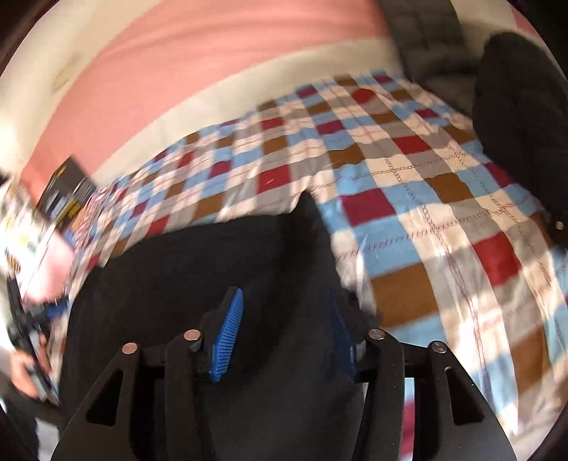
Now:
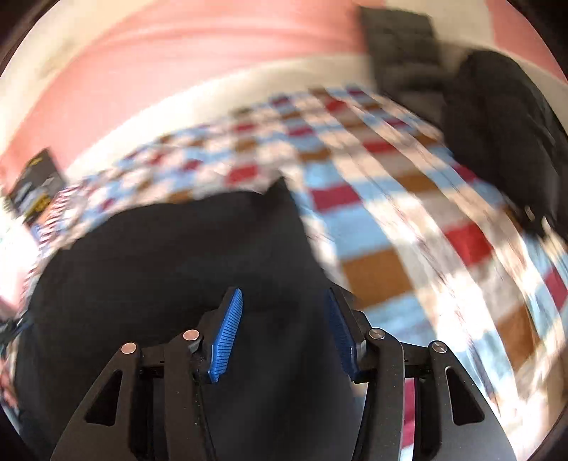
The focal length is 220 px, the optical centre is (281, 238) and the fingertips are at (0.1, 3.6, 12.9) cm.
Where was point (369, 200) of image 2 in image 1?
[400, 208]
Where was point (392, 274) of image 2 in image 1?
[419, 293]
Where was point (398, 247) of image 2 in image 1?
[427, 264]
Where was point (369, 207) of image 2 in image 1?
[399, 217]
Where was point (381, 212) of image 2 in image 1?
[412, 221]
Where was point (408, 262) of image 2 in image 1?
[436, 280]
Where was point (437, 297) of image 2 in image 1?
[459, 318]
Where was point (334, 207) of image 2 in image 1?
[365, 217]
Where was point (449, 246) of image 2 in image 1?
[478, 263]
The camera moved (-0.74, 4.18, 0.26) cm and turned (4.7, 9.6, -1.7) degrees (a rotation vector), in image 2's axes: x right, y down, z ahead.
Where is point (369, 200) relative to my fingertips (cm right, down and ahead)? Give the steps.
In image 1: (400, 208)
Lens distortion: noticeable, but triangulation still works here
With the camera's turn undone = (400, 208) rotated by (-4.7, -9.6, 1.7) degrees = (356, 230)
Parallax in y = 230 - 200 = 30 px
Pixels from centre = 230 - 238 = -8 px
Depth = (focal length * move down - pixels from centre * move ahead) / parallax = (220 * 4.18 - (-8) * 0.26) / 30 = (919.6 - (-2.08)) / 30 = 921.68 / 30 = 30.7 cm
Right of the camera: about 13.1 cm
Down from the camera: about -5.7 cm
From the fingertips = (right, down, depth) - fingertips = (13.1, -5.7, 30.7) - (0.1, 3.6, 12.9) = (13.0, -9.3, 17.8) cm
Between the fingers? no
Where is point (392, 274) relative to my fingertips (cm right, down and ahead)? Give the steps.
In image 1: (419, 293)
Lens distortion: too large to triangulate
Depth by eye: about 21.4 cm
Right of the camera: about 11.9 cm
Down from the camera: about 3.9 cm
From the fingertips = (right, down, depth) - fingertips = (11.9, 3.9, 21.4) - (0.1, 3.6, 12.9) = (11.8, 0.3, 8.5) cm
Between the fingers? no
